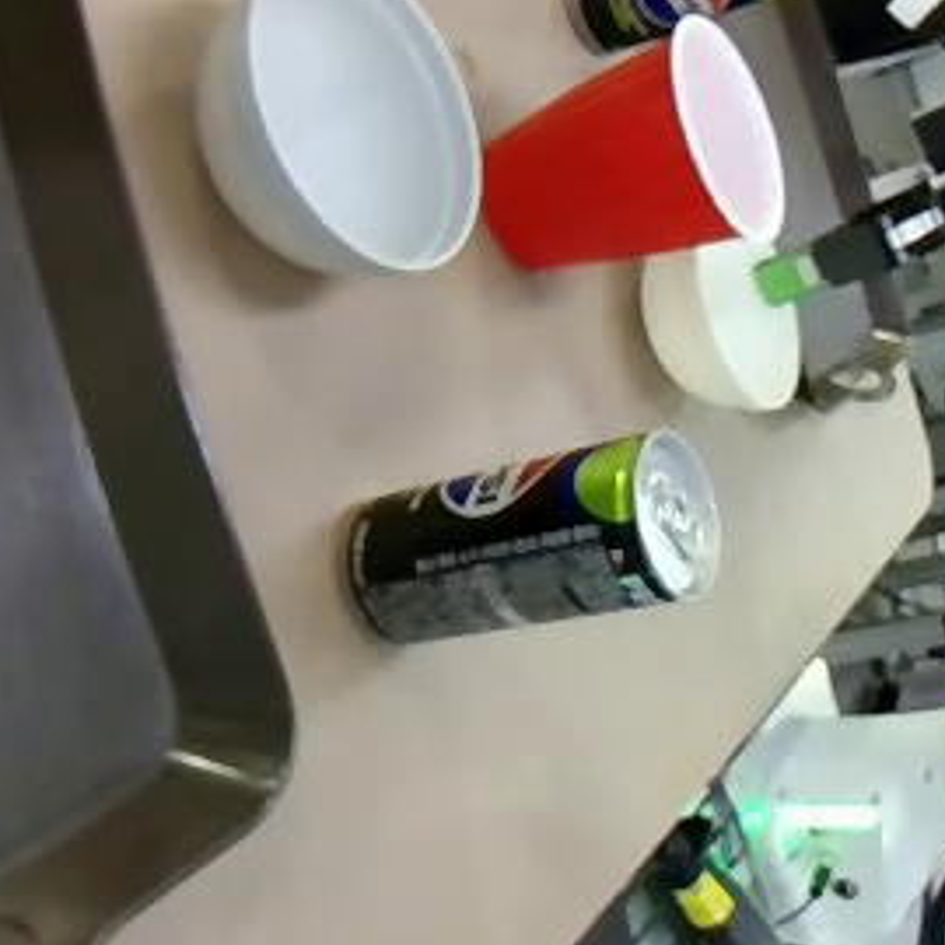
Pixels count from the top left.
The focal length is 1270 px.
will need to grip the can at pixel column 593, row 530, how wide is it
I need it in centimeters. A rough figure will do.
5 centimeters or so.

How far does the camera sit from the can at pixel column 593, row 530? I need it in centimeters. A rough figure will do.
Around 38 centimeters.

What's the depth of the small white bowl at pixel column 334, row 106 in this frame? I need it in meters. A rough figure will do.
Looks like 0.44 meters.

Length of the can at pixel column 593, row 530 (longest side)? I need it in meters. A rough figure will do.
I'd say 0.13 meters.

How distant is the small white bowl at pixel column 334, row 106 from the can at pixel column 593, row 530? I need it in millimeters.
Straight line: 192 millimeters.

